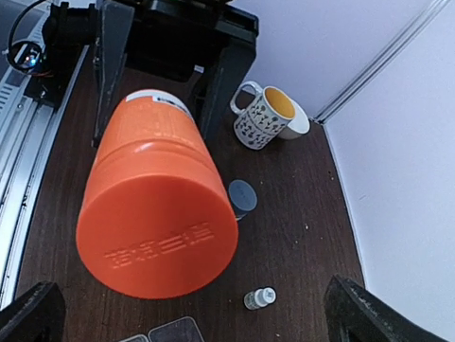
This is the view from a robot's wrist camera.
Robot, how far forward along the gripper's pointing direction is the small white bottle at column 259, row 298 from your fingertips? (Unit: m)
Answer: 0.24
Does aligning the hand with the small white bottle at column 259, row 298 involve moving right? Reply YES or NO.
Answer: YES.
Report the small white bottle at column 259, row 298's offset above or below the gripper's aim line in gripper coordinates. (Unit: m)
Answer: down 0.32
